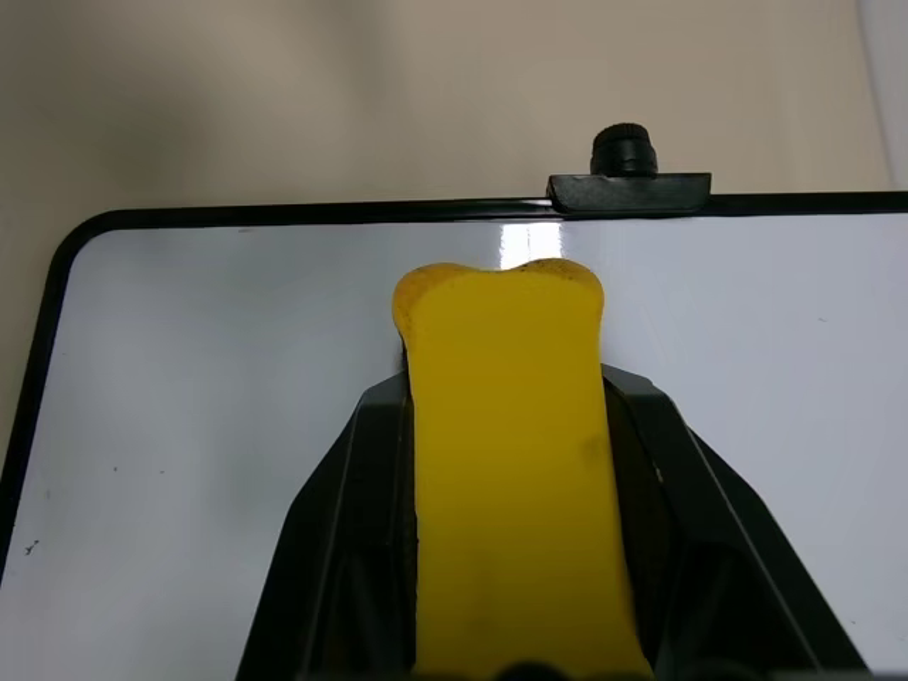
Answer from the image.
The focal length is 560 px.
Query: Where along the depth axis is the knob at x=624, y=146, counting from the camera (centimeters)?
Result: 11.6 centimeters
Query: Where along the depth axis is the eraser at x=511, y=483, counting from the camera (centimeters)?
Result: 7.7 centimeters
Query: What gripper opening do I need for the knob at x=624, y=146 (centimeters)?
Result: 1.3 centimeters
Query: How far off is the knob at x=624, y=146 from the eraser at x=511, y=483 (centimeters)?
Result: 7.7 centimeters
